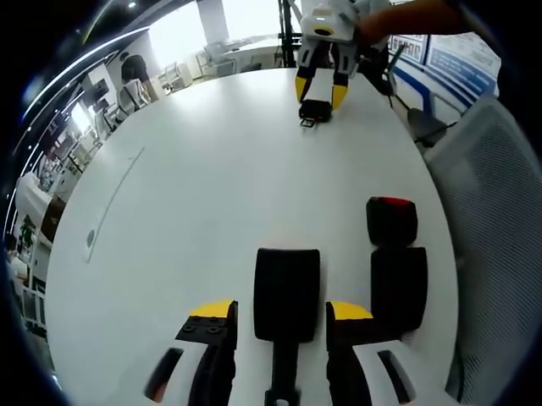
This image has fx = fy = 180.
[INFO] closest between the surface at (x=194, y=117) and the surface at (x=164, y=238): the surface at (x=164, y=238)
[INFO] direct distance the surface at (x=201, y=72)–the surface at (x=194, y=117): 4.31 m
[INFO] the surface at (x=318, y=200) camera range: 0.19 m
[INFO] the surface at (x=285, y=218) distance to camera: 0.19 m
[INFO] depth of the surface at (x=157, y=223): 0.20 m
